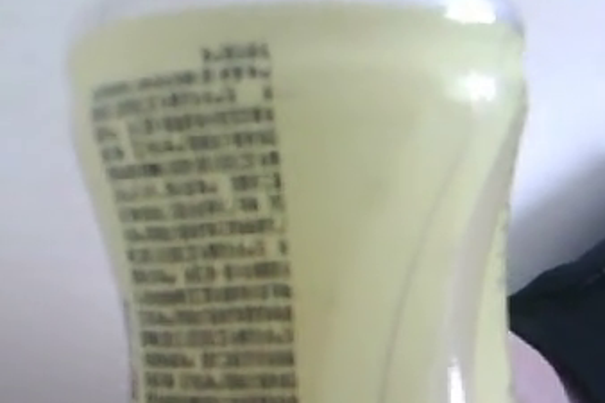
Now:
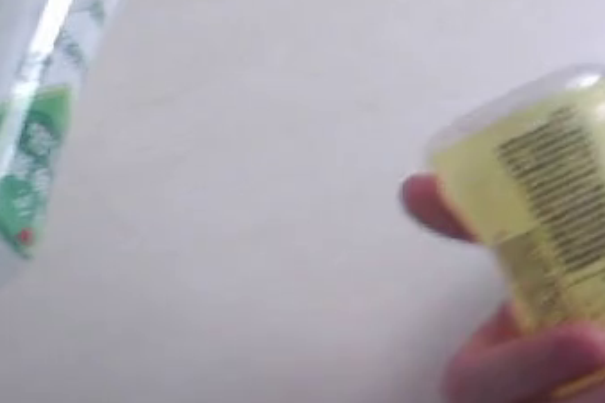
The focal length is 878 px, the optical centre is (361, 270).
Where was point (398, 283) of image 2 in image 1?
hidden
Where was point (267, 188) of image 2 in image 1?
[27, 26]
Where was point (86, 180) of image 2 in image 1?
out of view
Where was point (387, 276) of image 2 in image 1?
hidden
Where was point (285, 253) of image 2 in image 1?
[19, 147]
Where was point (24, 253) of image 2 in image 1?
out of view
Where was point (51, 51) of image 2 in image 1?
out of view
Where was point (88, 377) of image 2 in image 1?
out of view
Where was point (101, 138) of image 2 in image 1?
out of view
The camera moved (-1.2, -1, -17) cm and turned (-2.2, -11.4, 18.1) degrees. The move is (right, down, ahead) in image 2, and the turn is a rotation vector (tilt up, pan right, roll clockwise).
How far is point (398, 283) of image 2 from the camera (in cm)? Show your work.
Match in image 1: hidden, so can't triangulate
Depth: about 41.1 cm
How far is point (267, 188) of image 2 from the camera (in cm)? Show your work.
Match in image 1: (27, 26)
Lens distortion: small
Corrected for the turn = (27, 26) rotated by (2.2, 11.4, -18.1) degrees = (151, 90)
Disparity in x = 151 - 267 = -116 px
Pixels from centre = 151 - 361 = -210 px
Depth = (focal length * move right - pixels from centre * move ahead) / disparity = (878 * (-1.2) - (-210) * (-17)) / (-116) = (-1053.6 - 3570) / (-116) = -4623.6 / (-116) = 39.9 cm
